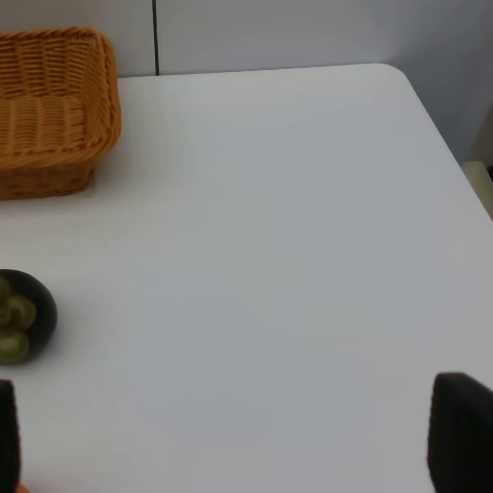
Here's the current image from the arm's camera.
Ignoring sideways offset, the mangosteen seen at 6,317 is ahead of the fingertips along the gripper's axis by 25 centimeters.
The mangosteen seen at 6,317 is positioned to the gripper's left.
